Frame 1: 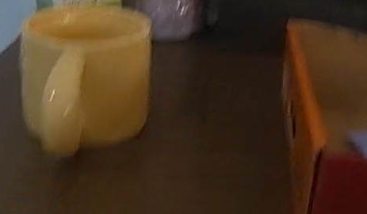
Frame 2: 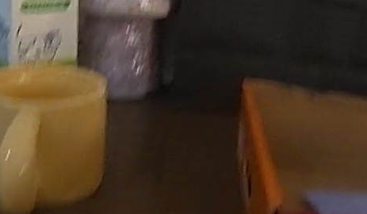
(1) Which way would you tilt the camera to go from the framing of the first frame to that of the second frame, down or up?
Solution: Up
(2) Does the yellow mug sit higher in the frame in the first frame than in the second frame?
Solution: Yes
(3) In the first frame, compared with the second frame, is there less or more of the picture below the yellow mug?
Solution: More
